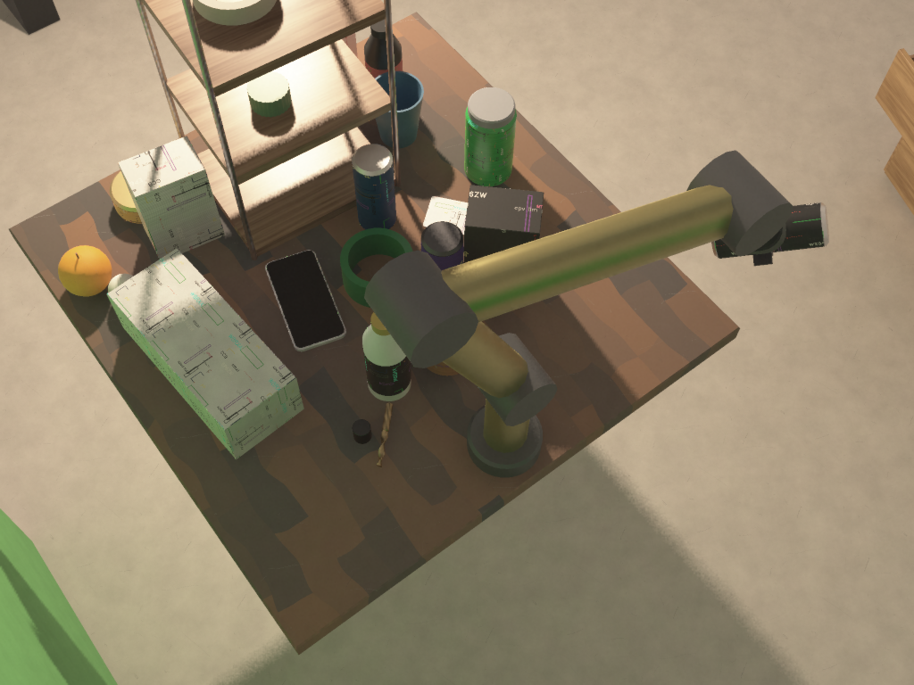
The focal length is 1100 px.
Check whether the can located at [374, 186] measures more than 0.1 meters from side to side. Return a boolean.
False

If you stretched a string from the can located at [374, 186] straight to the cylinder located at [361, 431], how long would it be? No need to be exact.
0.3 meters

